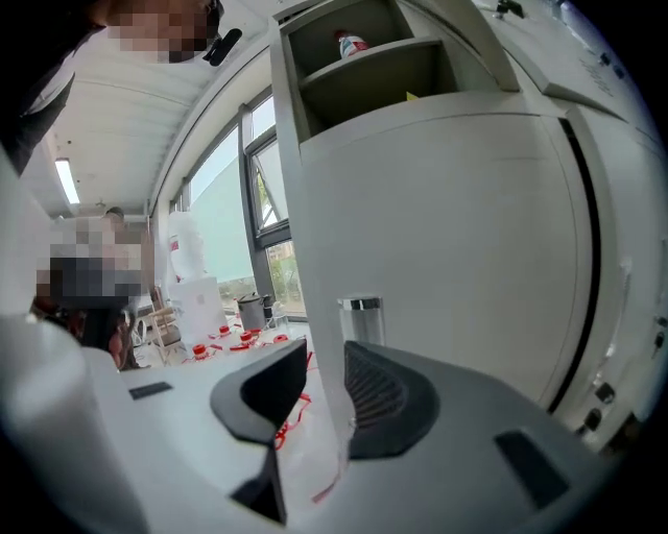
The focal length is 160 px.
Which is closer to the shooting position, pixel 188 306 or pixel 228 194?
pixel 188 306

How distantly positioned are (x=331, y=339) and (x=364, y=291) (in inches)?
2.75

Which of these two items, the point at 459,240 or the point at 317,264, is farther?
the point at 317,264

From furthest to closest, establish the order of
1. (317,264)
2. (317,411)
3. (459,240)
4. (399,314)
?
(317,411), (317,264), (399,314), (459,240)

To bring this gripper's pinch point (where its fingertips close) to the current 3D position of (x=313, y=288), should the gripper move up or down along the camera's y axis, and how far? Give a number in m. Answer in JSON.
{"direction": "up", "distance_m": 0.028}

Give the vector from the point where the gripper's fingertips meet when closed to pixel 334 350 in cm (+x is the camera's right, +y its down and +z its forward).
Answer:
(1.4, 4.5, 5.9)

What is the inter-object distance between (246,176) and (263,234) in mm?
556

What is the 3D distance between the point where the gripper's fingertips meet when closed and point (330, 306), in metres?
0.06

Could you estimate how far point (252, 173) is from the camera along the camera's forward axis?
1201mm

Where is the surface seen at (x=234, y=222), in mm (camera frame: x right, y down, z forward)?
(-950, -427, 1434)

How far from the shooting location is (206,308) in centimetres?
90.0

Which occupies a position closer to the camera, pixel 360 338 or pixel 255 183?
pixel 360 338

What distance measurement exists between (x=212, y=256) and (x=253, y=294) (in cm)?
113.4

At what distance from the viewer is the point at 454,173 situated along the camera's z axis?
0.312 ft

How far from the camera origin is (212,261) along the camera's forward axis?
175.3 cm

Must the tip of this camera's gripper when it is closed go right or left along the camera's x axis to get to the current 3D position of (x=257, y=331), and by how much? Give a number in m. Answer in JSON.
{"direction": "left", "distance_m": 0.426}

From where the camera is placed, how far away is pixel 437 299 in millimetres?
114

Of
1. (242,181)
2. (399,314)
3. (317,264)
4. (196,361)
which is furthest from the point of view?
(242,181)

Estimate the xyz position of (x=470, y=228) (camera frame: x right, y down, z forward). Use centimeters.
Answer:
(11.0, -2.8, 9.7)

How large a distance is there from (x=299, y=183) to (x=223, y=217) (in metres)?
1.81

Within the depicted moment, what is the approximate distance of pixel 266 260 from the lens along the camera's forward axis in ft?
4.26

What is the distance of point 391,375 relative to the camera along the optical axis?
6.1 cm

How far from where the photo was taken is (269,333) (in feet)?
2.82

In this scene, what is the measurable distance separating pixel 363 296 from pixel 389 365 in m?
0.08

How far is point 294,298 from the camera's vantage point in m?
1.26

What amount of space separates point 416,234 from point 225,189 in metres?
1.97

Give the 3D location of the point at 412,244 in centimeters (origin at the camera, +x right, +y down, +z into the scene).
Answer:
(6.8, -1.6, 11.9)
